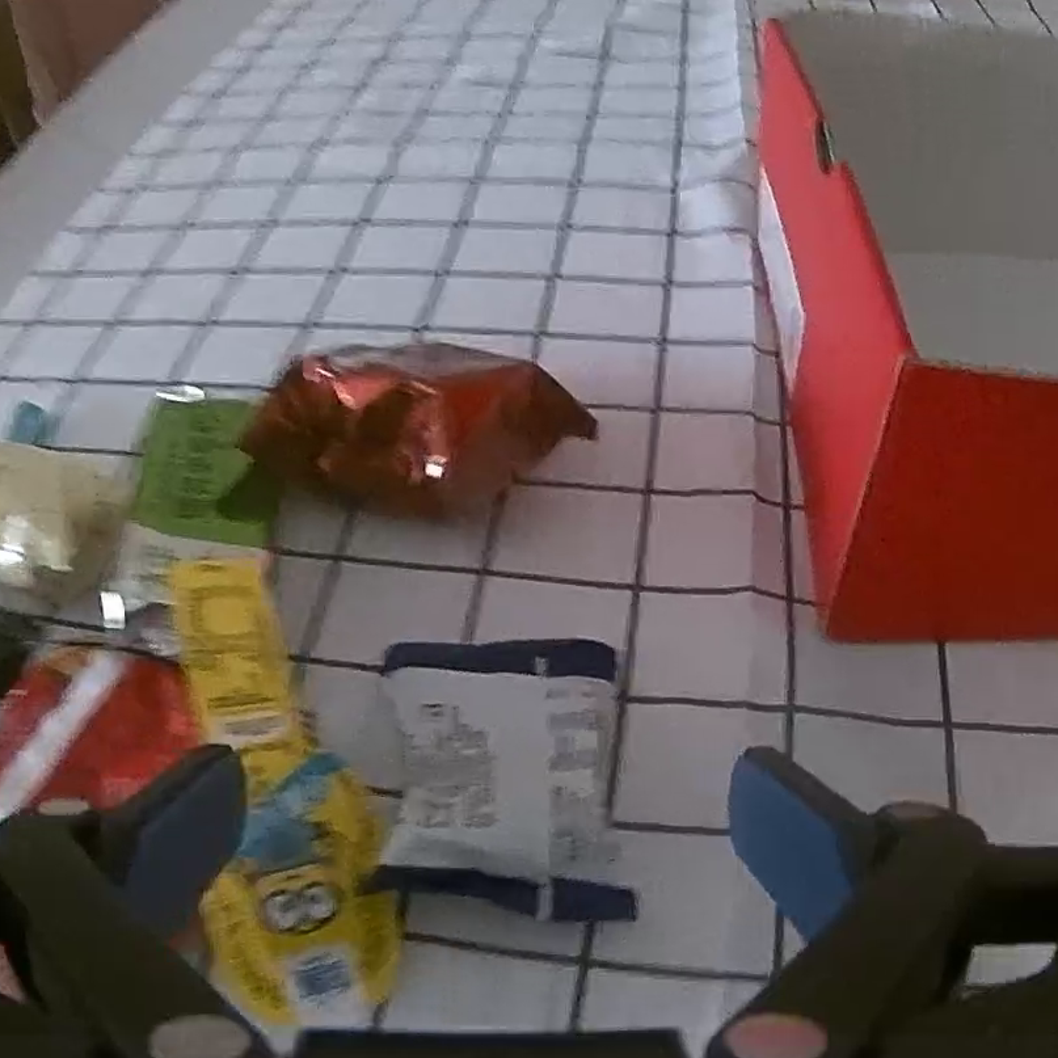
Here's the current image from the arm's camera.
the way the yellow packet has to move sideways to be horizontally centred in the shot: right.
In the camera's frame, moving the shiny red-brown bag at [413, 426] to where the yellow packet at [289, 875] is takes 25 mm left, 110 mm down and 60 mm back.
